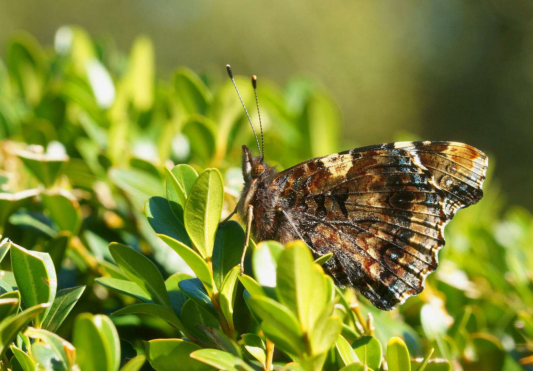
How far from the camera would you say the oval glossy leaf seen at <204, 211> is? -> approximately 70 mm
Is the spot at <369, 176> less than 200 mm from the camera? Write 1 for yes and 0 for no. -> 1
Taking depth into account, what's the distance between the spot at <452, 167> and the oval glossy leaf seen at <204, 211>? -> approximately 59 mm
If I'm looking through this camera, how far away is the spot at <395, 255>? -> approximately 104 mm
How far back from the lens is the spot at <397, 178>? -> approximately 105 mm
